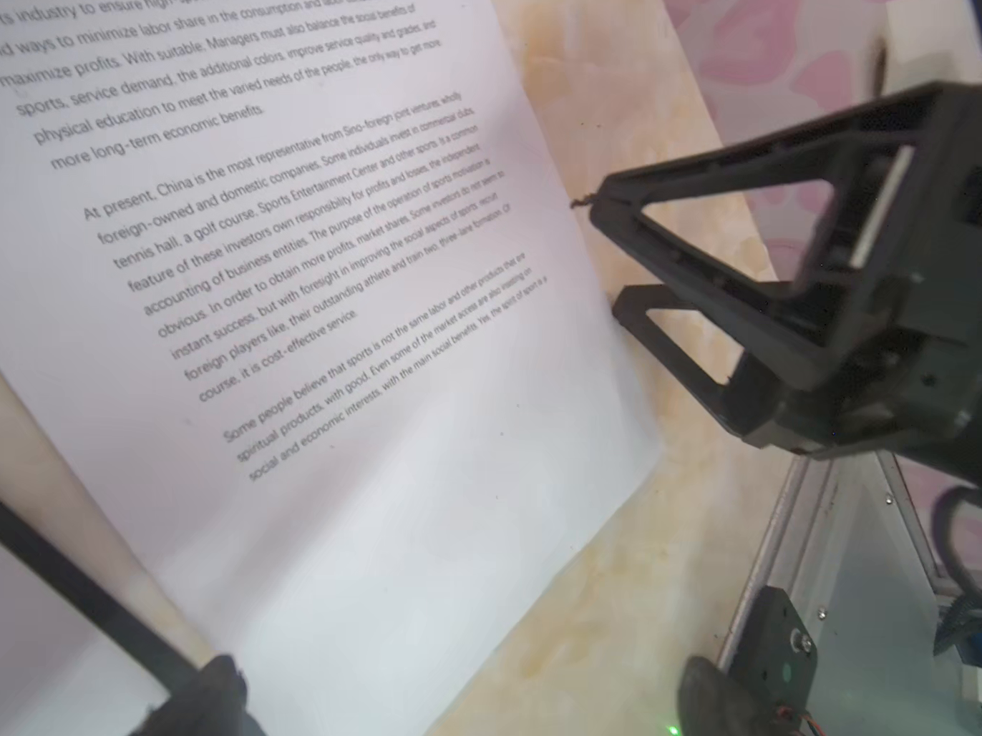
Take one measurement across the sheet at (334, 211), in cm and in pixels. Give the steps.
Real size ≈ 21.4 cm
Endpoints: (42, 424), (517, 80)
Size in the image = √((517 − 42)² + (424 − 80)²) = 586 px
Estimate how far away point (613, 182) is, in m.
0.151
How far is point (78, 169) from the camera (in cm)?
12.6
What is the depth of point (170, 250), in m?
0.137
